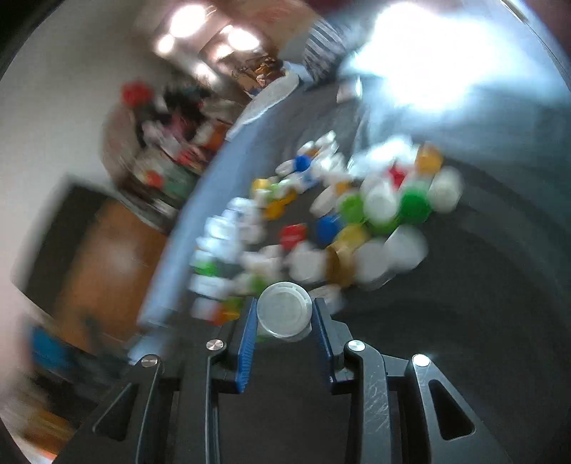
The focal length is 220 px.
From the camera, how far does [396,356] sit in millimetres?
119

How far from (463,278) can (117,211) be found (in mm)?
1297

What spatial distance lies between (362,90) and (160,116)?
63.28 inches

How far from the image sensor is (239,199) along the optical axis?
0.40 m

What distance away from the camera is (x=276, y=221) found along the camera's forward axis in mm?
307

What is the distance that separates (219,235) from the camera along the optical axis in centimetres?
36.2

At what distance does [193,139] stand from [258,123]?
99.5 cm

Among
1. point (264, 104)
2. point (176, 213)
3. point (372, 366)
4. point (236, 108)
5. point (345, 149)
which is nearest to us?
point (372, 366)

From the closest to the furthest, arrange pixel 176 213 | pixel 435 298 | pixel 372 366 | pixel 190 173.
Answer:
pixel 372 366
pixel 435 298
pixel 176 213
pixel 190 173

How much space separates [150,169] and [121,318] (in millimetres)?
988

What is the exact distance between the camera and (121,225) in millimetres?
929

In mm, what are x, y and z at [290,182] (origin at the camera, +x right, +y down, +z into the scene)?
(14, -91, 303)

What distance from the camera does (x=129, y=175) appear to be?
1261 mm

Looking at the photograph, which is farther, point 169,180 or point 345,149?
point 169,180

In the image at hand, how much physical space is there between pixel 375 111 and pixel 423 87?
0.11 meters

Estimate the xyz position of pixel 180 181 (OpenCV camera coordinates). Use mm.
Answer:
(-695, -450, 1358)

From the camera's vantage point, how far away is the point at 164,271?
1.771 ft

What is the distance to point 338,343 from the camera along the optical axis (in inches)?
3.09

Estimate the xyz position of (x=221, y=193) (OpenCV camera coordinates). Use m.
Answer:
(-0.143, -0.128, 0.510)

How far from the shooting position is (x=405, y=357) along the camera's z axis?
115 mm

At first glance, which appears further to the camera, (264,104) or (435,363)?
(264,104)

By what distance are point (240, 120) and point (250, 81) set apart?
10.609 feet
